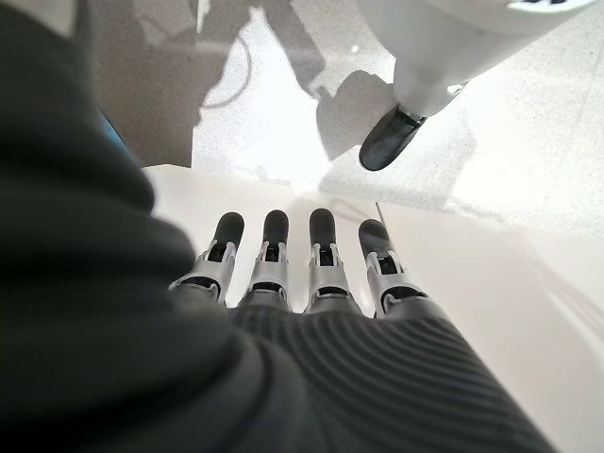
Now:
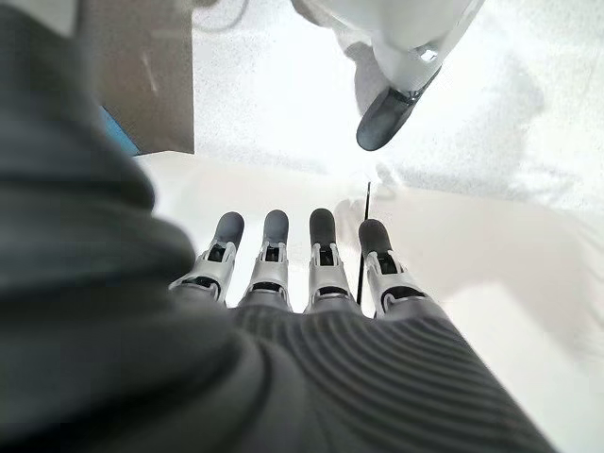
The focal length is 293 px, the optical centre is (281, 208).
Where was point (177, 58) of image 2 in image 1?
[180, 71]
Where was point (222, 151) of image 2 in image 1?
[221, 166]
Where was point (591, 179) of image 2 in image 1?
[583, 205]
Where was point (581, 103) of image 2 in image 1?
[574, 132]
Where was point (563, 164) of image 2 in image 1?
[557, 190]
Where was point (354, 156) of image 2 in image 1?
[356, 175]
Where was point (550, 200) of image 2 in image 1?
[545, 223]
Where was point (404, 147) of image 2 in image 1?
[406, 168]
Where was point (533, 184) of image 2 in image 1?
[529, 208]
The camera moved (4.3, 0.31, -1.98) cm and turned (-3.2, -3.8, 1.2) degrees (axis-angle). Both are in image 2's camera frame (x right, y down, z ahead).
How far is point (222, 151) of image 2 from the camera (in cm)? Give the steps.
Match in image 1: (221, 166)
Lens distortion: small
With the camera's turn undone = (221, 166) rotated by (3.2, 3.8, -1.2) degrees = (240, 151)
Shift in x = 240 − 222 = 18 px
Pixels from centre = 240 − 281 = -41 px
Depth = (focal length × move right − pixels from centre × move ahead) ÷ shift = (293 × 4.3 − (-41) × (-1.98)) ÷ 18 = (1259.9 − 81.18) ÷ 18 = 1178.72 ÷ 18 = 65.5 cm
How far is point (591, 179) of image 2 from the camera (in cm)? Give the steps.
Match in image 1: (583, 205)
Lens distortion: too large to triangulate
Depth by eye ≈ 56.2 cm
